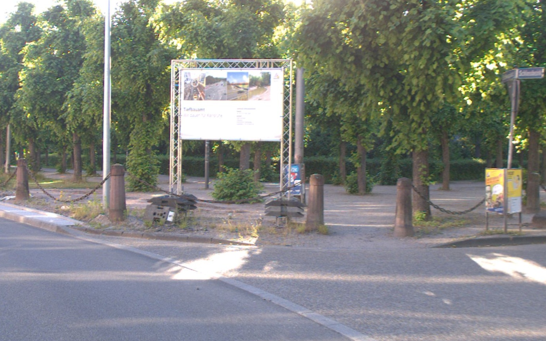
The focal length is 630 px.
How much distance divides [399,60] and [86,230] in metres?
7.74

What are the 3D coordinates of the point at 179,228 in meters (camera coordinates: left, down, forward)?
(1.92, 1.13, 12.90)

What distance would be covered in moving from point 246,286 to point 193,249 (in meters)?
3.18

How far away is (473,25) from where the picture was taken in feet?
44.7

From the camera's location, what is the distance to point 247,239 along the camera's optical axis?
12075 millimetres

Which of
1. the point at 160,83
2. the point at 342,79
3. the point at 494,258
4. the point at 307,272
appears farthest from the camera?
the point at 160,83

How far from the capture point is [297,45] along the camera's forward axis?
13838 mm

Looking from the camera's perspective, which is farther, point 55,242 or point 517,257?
point 55,242

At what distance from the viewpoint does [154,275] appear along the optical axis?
8508 mm

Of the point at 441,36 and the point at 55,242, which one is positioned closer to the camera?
the point at 55,242

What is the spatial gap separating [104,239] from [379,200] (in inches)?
457

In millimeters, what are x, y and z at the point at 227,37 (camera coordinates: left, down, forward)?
(1336, -3721, 18443)

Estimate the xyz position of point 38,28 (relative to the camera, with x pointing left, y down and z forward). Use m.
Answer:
(13.61, -7.85, 35.93)

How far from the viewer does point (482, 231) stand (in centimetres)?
1355

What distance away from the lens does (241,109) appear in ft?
46.4

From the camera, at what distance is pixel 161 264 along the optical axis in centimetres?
928

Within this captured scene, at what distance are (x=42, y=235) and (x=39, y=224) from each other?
176 cm

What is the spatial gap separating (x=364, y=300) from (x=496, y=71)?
37.3 ft

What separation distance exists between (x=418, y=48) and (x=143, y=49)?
50.6 ft

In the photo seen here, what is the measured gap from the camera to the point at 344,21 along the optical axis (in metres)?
14.1

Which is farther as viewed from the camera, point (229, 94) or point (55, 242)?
point (229, 94)

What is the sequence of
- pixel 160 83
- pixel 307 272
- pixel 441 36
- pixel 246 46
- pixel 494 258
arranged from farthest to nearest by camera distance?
1. pixel 160 83
2. pixel 246 46
3. pixel 441 36
4. pixel 494 258
5. pixel 307 272

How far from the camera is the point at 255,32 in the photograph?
19868 millimetres
